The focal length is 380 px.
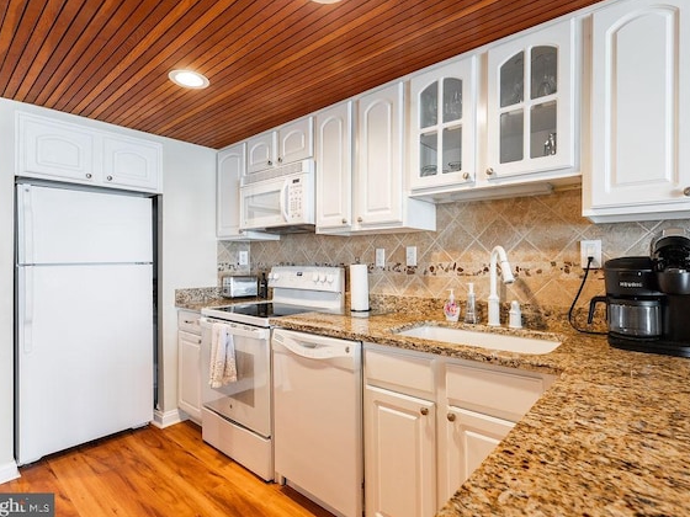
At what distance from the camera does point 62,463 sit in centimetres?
239

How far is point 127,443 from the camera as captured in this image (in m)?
2.63

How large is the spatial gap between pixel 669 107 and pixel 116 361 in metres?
3.25

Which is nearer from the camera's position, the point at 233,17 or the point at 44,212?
the point at 233,17

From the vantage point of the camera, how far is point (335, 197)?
225 cm

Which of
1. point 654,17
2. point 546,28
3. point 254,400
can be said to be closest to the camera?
point 654,17

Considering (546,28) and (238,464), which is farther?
(238,464)

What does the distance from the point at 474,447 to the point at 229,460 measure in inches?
66.1

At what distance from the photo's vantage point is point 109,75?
1.97 meters

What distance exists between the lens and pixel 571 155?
54.5 inches

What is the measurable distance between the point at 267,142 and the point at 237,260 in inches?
45.1

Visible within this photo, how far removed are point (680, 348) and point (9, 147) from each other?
334cm

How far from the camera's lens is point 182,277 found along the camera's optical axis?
9.90 ft

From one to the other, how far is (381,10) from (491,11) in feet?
1.35

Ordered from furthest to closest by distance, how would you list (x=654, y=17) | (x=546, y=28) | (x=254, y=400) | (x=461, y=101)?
(x=254, y=400), (x=461, y=101), (x=546, y=28), (x=654, y=17)

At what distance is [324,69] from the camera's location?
1.86 m

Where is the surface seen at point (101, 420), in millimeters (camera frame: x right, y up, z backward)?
(-1620, -1083, -2614)

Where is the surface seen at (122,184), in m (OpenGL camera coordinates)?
(-1.54, 0.52, -2.70)

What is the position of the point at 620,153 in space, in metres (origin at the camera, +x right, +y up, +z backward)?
(0.96, 0.37, -1.27)

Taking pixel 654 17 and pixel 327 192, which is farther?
pixel 327 192

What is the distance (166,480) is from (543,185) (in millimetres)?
2520

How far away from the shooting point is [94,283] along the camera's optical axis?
2.58m

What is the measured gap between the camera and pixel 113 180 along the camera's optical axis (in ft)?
8.75
